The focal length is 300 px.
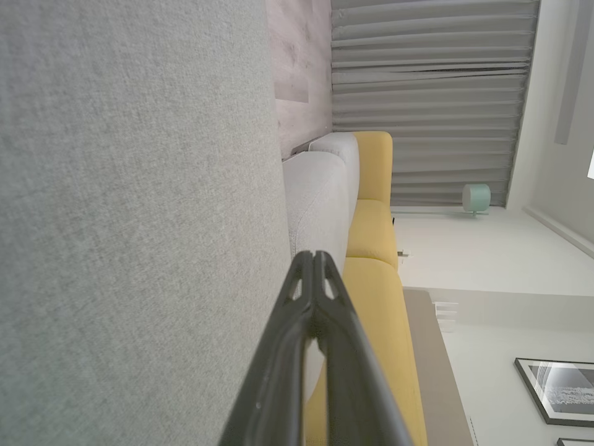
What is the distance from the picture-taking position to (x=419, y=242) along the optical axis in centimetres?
264.8

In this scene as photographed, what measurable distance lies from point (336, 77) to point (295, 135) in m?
1.898

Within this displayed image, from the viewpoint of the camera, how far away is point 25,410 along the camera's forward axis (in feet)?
0.311

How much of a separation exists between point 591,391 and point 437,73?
3.047 metres

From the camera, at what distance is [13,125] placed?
0.093 meters

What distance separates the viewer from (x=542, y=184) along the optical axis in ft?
10.288

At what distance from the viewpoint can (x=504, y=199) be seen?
11.339 ft

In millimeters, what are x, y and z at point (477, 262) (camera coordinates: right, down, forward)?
(1400, 303, 2252)

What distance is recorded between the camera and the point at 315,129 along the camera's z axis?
2.535 m

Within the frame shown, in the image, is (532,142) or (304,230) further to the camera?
(532,142)

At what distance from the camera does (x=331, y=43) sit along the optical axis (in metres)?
3.256

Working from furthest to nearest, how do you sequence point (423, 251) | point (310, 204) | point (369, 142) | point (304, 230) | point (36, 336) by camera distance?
point (369, 142) → point (423, 251) → point (310, 204) → point (304, 230) → point (36, 336)

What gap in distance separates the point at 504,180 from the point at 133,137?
4122 millimetres

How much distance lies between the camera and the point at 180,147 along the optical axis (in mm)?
169

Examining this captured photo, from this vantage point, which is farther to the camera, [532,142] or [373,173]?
[532,142]

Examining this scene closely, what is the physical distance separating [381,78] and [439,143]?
0.967 metres

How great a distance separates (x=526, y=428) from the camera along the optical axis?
1259mm

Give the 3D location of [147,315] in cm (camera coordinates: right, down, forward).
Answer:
(-7.2, 4.5, 14.5)

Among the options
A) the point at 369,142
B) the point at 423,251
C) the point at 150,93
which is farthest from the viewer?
the point at 369,142

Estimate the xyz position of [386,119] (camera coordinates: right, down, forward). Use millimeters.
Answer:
(1016, -1179, 3434)

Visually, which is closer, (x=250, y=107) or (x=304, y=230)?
(x=250, y=107)

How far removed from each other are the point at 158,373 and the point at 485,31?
3.971 meters

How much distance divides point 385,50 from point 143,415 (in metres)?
3.759
